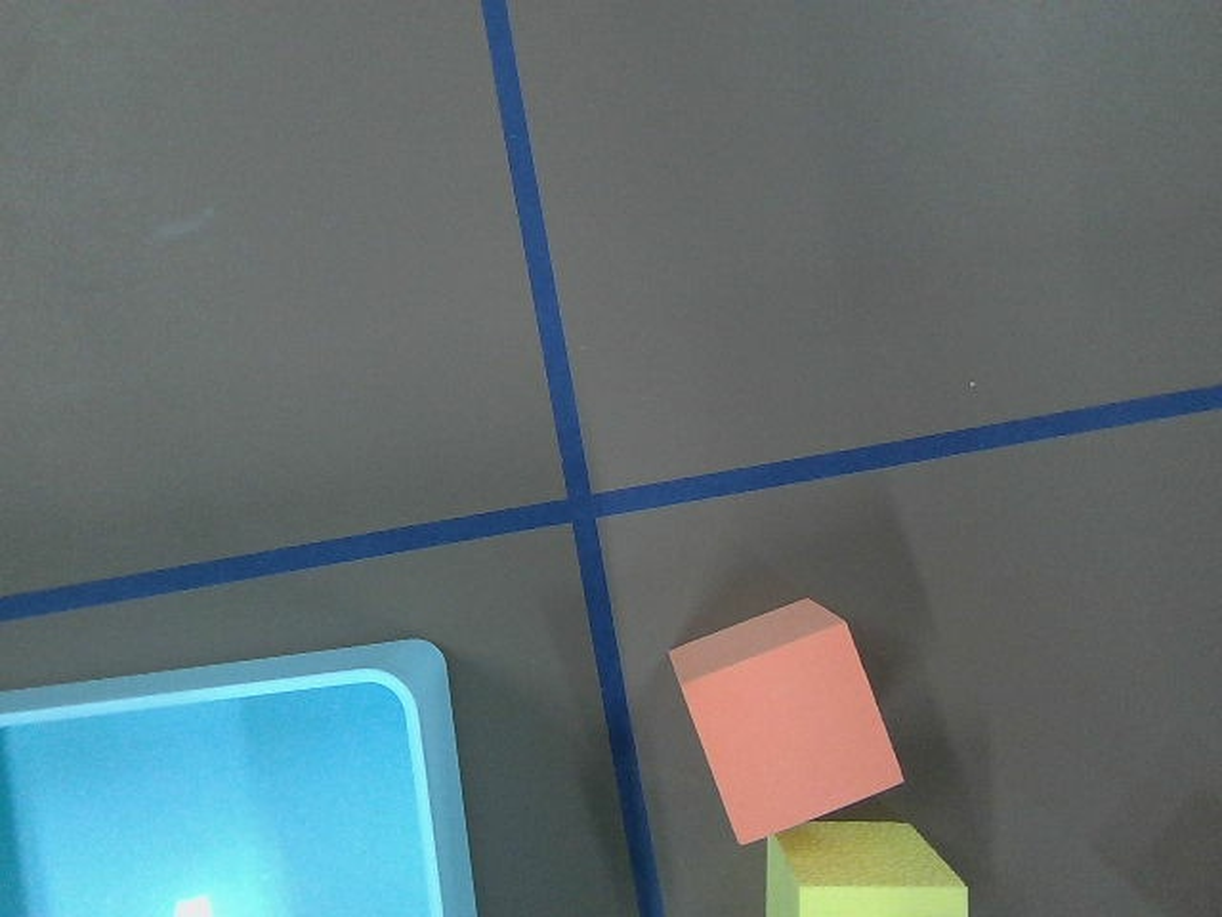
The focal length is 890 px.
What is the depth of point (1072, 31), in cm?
37.5
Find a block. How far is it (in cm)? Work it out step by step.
Pixel: (783, 707)
Edge pixels: (750, 621), (822, 814)
Apparent size = √((822 - 750)² + (814 - 621)²) = 206 px
Actual size ≈ 7.6 cm
Depth = focal length · actual size / apparent size = 890 · 7.6 / 206 = 32.8 cm
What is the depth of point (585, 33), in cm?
37.2
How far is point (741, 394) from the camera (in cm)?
37.2
